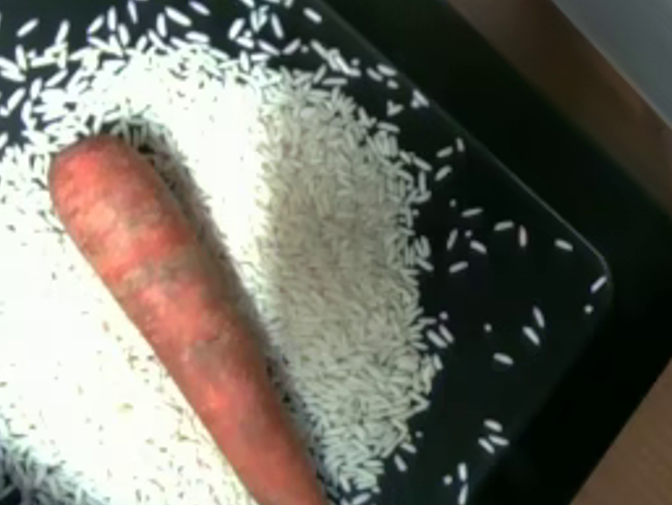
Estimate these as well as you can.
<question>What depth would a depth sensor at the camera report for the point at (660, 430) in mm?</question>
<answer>276 mm</answer>
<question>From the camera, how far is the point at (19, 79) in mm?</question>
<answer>252 mm</answer>
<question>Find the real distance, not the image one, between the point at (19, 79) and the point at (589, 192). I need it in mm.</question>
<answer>166 mm</answer>
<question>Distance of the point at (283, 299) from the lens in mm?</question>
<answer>257 mm</answer>
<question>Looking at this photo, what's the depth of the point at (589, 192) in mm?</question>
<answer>256 mm</answer>
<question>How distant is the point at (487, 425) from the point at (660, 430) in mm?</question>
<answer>64 mm</answer>
